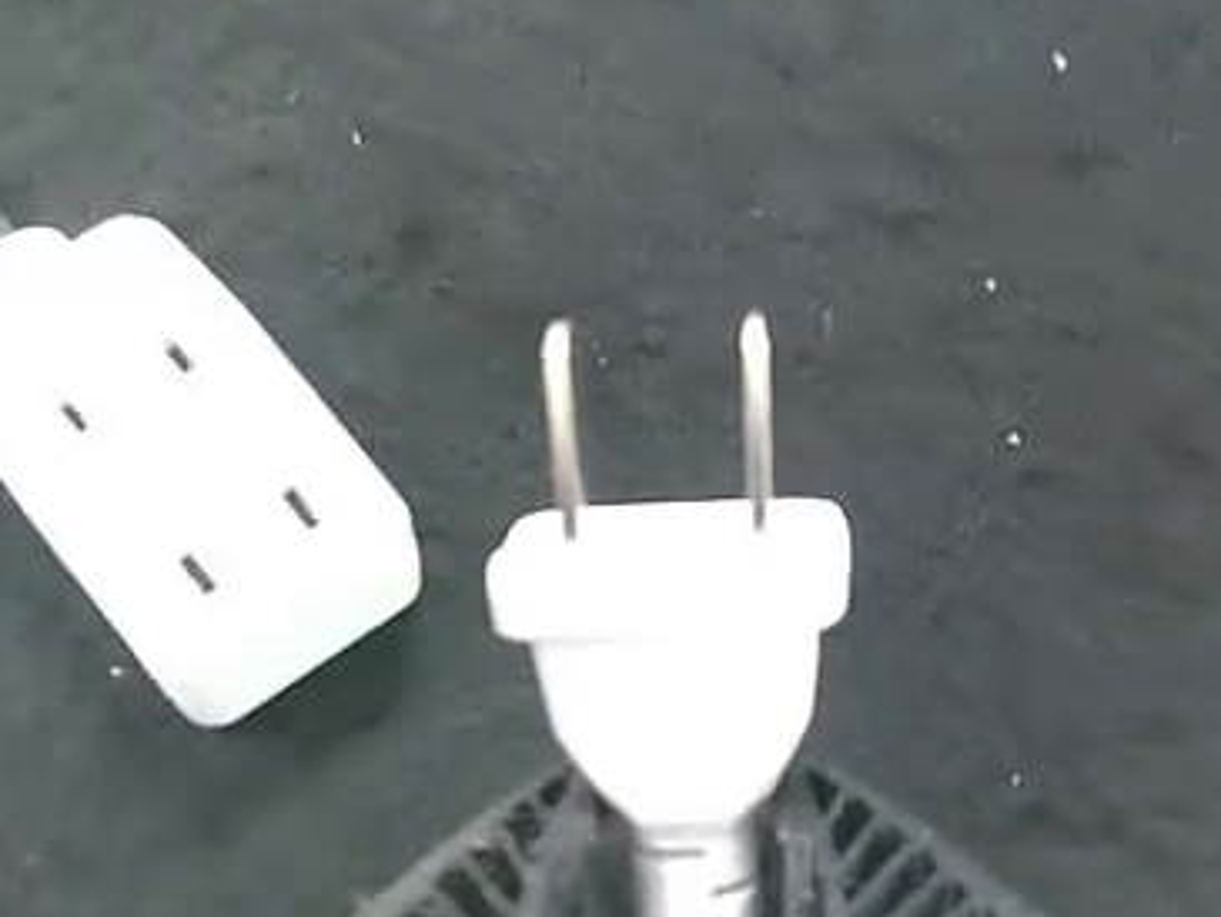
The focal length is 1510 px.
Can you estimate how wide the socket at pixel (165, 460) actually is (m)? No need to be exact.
0.03

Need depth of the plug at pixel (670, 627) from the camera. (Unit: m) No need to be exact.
0.11

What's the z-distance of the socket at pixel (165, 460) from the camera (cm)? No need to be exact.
15

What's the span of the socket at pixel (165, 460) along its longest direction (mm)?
56

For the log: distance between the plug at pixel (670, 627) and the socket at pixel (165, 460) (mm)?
72

